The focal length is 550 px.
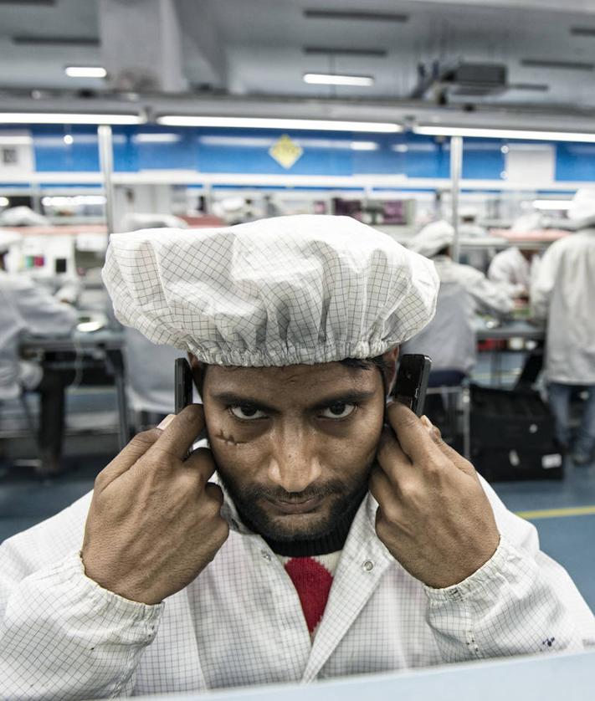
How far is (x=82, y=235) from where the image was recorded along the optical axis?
185 inches

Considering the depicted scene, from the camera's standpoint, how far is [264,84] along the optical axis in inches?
374

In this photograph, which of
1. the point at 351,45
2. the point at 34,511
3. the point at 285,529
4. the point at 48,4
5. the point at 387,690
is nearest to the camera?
the point at 387,690

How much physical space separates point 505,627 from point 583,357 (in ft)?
11.7

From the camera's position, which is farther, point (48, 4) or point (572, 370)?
point (48, 4)

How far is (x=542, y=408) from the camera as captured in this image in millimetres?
3863

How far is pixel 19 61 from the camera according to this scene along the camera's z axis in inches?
332

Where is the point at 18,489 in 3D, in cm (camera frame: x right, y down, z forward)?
(-190, 95, 376)

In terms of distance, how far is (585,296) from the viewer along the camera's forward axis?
3.87 metres

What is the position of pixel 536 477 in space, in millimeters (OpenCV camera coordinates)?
(1691, 896, 3893)

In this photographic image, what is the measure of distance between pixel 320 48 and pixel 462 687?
849 centimetres

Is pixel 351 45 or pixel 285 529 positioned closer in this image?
pixel 285 529

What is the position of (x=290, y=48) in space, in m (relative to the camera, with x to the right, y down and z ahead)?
(-0.09, -4.20, 7.65)

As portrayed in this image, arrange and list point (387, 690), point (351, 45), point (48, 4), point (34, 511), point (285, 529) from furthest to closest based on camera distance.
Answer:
1. point (351, 45)
2. point (48, 4)
3. point (34, 511)
4. point (285, 529)
5. point (387, 690)

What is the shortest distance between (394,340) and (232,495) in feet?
1.26

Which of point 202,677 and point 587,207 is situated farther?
point 587,207

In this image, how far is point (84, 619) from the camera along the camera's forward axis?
0.74 meters

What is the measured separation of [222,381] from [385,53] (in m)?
8.21

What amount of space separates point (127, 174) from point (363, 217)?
9.38 feet

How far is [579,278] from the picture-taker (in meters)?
3.86

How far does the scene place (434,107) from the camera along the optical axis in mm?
3727

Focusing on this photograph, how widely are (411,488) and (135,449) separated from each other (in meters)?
0.43

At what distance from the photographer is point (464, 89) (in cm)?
538
